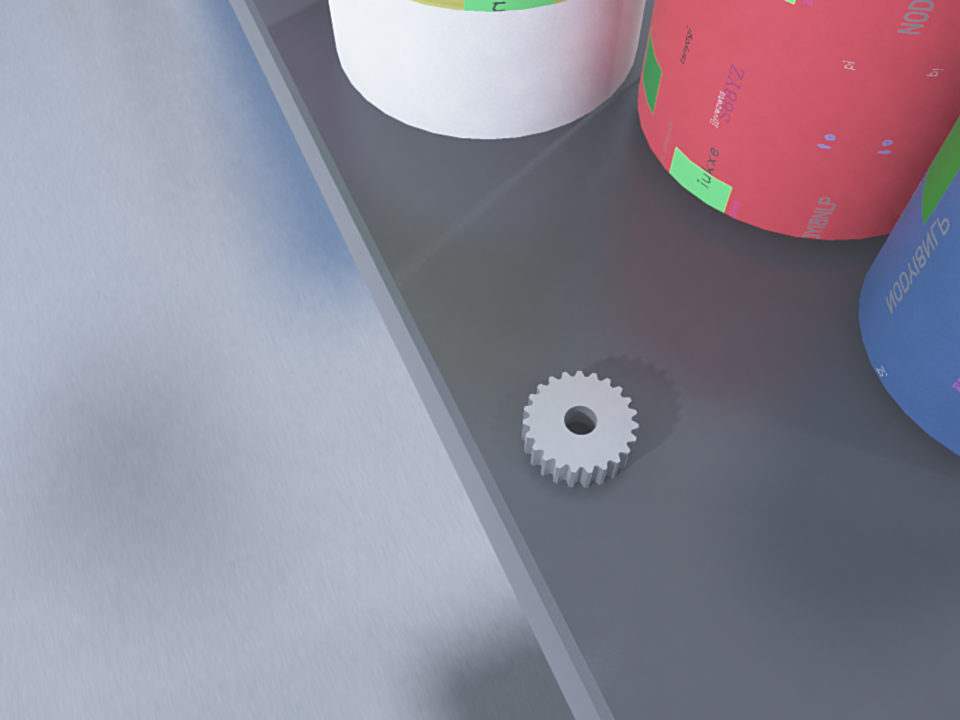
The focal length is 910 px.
Measured from the camera, the gear at (573, 448) is 18.6cm away.
Measured from the camera, the surface at (49, 68) is 124.8cm away.
Measured from the camera, the surface at (889, 167) is 19.6cm away.
Measured from the camera, the surface at (306, 84) is 25.5cm away.
Measured from the camera, the surface at (946, 547) is 18.3cm away.
Measured from the camera, the surface at (119, 484) is 92.1cm away.
From the viewpoint of this photo, the surface at (879, 461) is 19.3cm away.
